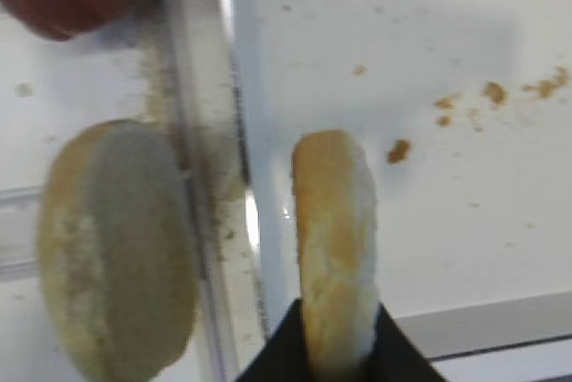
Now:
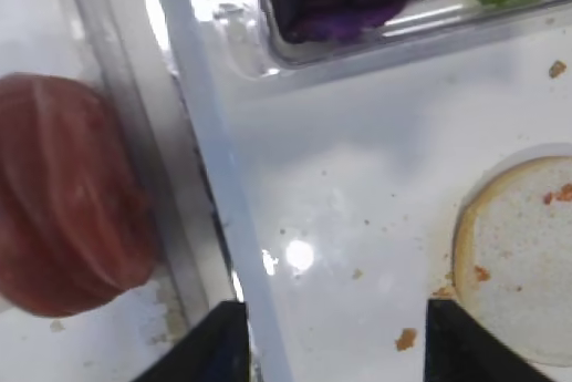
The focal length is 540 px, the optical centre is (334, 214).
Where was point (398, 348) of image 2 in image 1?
[390, 161]
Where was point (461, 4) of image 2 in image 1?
out of view
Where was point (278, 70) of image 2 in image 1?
out of view
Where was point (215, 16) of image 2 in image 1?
out of view
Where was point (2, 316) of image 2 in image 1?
out of view
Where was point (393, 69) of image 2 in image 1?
out of view
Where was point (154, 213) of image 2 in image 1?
out of view
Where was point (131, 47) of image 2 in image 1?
out of view
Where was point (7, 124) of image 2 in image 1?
out of view
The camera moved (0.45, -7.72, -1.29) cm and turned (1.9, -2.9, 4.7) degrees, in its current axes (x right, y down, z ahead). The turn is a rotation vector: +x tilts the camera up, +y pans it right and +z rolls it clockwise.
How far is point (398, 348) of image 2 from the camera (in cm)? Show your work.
Same point in image 1: (390, 161)
Lens distortion: small
Without the rotation = (390, 161) rotated by (-1.9, 2.9, -4.7) degrees = (414, 173)
Disparity in y = 173 - 348 = -175 px
Pixels from centre = 173 - 214 = -41 px
Depth = (focal length · move down - pixels from centre · move ahead) / disparity = (540 · (-7.72) - (-41) · (-1.29)) / (-175) = (-4168.8 - 52.89) / (-175) = -4221.69 / (-175) = 24.1 cm
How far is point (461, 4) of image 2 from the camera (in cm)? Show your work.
Same point in image 1: out of view, so can't triangulate
Depth by eye ≈ 20.7 cm
